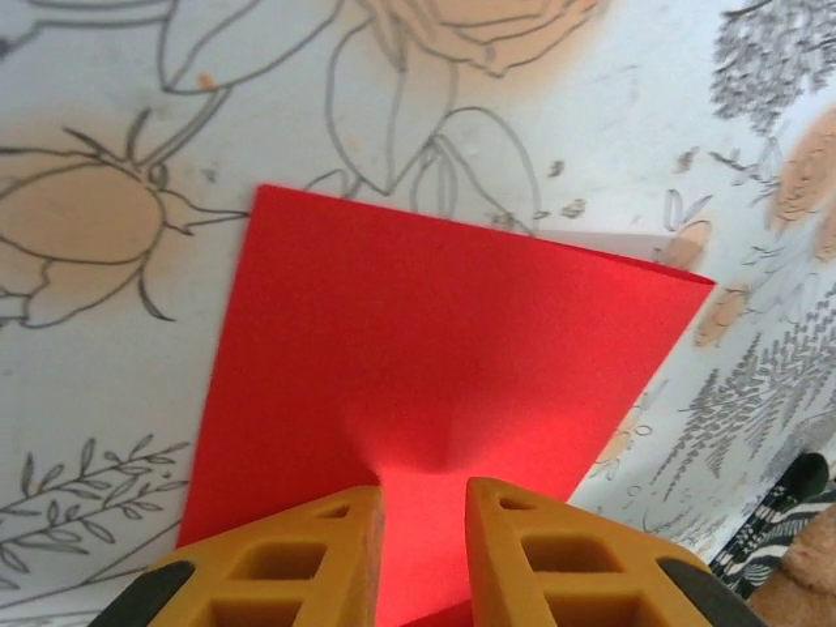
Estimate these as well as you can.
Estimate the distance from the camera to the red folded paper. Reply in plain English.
I'd estimate 77 mm.
